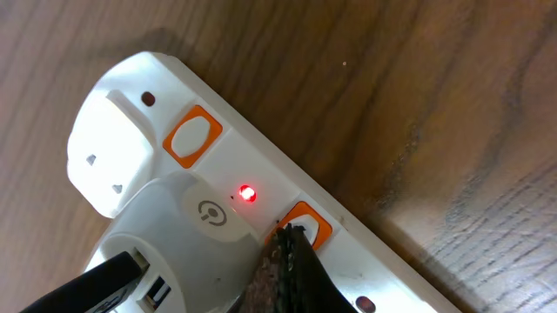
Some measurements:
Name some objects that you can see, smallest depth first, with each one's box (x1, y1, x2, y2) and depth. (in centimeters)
black USB plug: [22, 252, 148, 313]; 6.7 cm
white power strip: [68, 52, 458, 312]; 10.9 cm

